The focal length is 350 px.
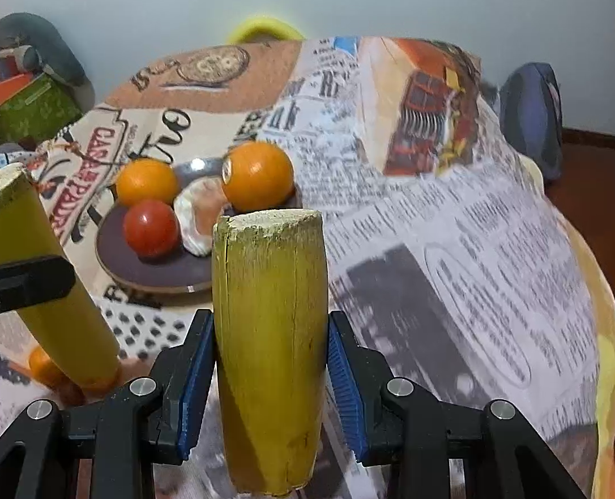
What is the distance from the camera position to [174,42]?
1193mm

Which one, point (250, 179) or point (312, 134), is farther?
point (312, 134)

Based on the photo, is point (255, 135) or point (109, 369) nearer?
point (109, 369)

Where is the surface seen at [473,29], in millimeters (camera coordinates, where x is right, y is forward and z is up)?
(665, 1040, 823)

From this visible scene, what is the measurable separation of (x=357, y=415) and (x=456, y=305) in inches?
7.51

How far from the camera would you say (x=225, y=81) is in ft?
1.727

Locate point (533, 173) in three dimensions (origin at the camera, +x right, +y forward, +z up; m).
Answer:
(0.303, 0.388, 0.096)

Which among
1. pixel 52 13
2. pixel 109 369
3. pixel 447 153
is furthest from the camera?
pixel 52 13

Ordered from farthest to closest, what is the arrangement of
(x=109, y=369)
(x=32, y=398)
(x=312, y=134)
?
(x=312, y=134) > (x=32, y=398) > (x=109, y=369)

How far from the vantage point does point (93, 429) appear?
6.2 cm

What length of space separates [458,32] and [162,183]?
1297 millimetres

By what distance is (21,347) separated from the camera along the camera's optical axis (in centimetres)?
23.1

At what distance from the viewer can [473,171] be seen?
33.2 cm

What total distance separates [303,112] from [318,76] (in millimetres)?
87

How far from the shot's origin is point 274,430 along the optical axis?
103mm

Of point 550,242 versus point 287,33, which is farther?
point 287,33

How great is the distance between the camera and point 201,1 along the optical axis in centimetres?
106.0

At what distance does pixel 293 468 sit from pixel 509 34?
1526 mm

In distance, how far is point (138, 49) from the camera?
3.958 ft

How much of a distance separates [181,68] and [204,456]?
601 mm

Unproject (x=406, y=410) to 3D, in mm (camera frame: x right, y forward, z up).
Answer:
(23, 72, -37)

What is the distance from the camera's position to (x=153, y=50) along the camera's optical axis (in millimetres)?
1215

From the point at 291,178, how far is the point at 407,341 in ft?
0.561
